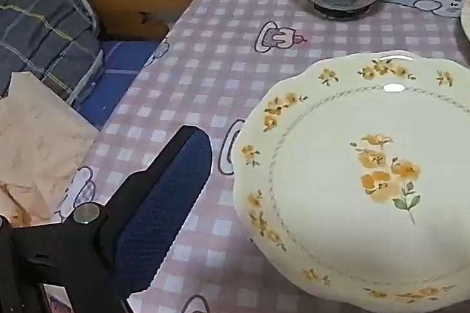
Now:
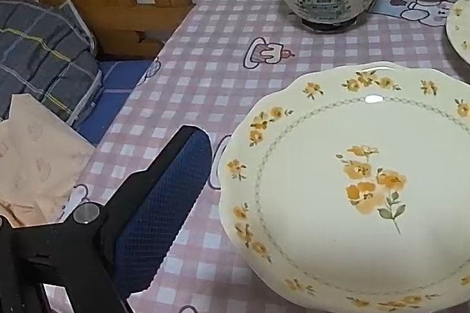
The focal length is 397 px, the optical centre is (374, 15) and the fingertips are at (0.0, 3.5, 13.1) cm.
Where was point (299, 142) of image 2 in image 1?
[313, 129]
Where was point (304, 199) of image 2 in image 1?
[319, 186]
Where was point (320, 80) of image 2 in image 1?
[336, 66]
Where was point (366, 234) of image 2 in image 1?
[381, 224]
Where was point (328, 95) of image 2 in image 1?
[343, 82]
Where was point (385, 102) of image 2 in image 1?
[401, 91]
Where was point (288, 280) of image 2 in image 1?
[304, 270]
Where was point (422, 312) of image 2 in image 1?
[438, 304]
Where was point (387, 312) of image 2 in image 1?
[405, 303]
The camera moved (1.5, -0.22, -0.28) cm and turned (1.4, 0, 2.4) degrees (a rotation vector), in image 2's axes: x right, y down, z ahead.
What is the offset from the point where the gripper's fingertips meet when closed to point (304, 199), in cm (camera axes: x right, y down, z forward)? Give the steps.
Match in image 1: (319, 186)
Lens distortion: too large to triangulate
Depth by eye ≈ 24.7 cm
Right of the camera ≈ -4.8 cm
Down from the camera ≈ 12.5 cm
From the fingertips = (right, down, depth) - fingertips = (-4.8, 12.5, 24.7) - (0.0, 3.5, 13.1) = (-4.8, 9.0, 11.6) cm
If I closed now, would that point be between the fingertips? no
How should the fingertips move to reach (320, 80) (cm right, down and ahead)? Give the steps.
Match in image 1: (336, 66)
Lens distortion: small
Corrected for the turn = (336, 66) rotated by (-1.4, 0, -2.4) degrees = (338, 77)
Parallax in x = 338 - 320 = 18 px
Pixels from centre = 338 - 374 = -36 px
Depth = (focal length × move right - pixels from centre × move ahead) / parallax = (397 × 1.5 - (-36) × (-0.28)) / 18 = (595.5 - 10.08) / 18 = 585.42 / 18 = 32.5 cm
Right of the camera = (x - centre x) × depth / focal length = (320 - 374) × 32.5 / 397 = -4.4 cm
Down from the camera = (y - centre y) × depth / focal length = (80 - 15) × 32.5 / 397 = 5.3 cm
From the fingertips = (right, down, depth) - fingertips = (-4.4, 5.3, 32.5) - (0.0, 3.5, 13.1) = (-4.4, 1.8, 19.4) cm
If I closed now, would that point be between the fingertips? no
